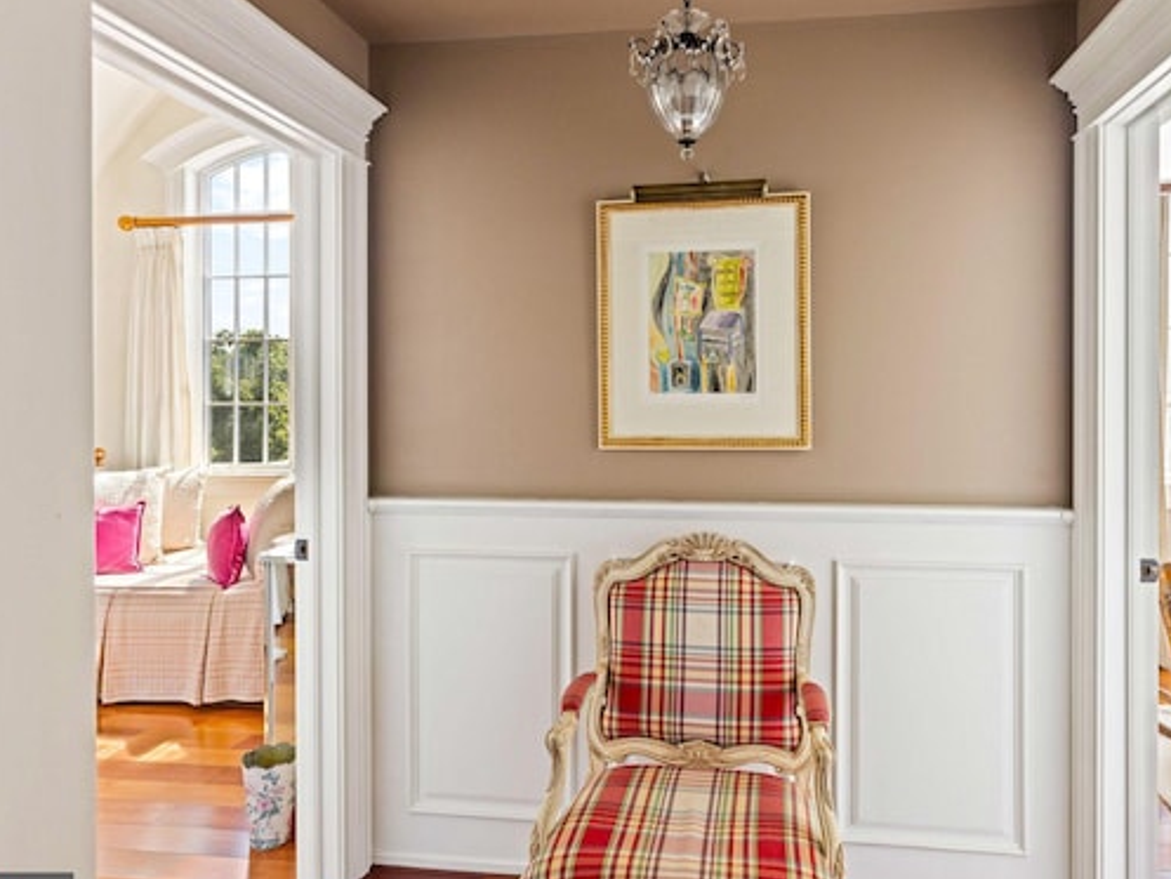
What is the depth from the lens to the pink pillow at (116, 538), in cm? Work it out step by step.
Edges: (119, 505), (119, 574)
Actual size parallel to the image plane ~ 34.3 cm
Apparent size = 574 - 505 = 69 px
Focal length ~ 870 px
Distance = focal length * actual size / apparent size = 870 * 34.3 / 69 = 432.5 cm
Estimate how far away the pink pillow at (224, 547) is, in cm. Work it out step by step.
Edges: (226, 510), (226, 588)
Actual size parallel to the image plane ~ 37.1 cm
Apparent size = 588 - 510 = 78 px
Distance = focal length * actual size / apparent size = 870 * 37.1 / 78 = 413.8 cm
